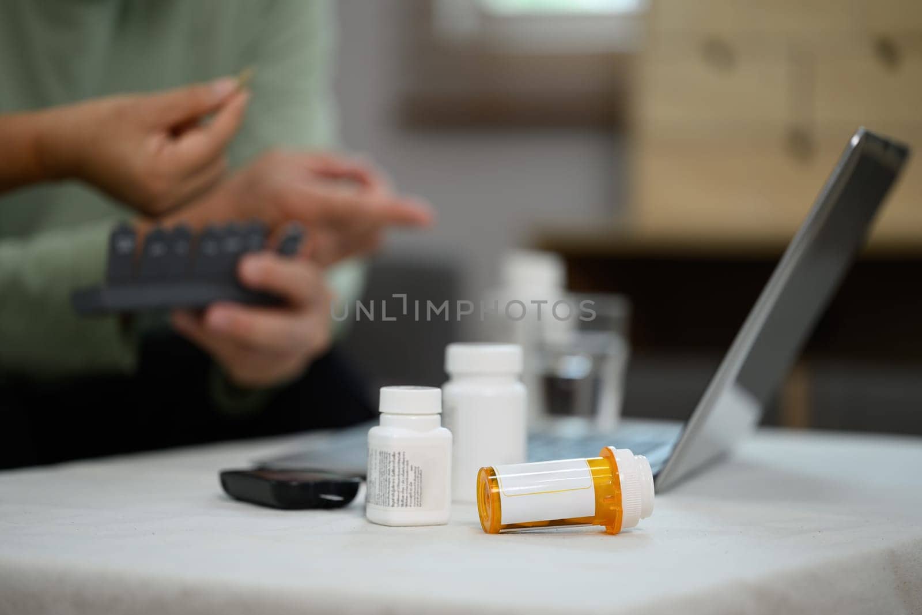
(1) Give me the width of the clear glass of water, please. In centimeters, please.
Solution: around 6.4 centimetres
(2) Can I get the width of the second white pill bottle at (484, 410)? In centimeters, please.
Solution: around 4.0 centimetres
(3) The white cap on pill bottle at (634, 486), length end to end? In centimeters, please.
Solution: around 3.3 centimetres
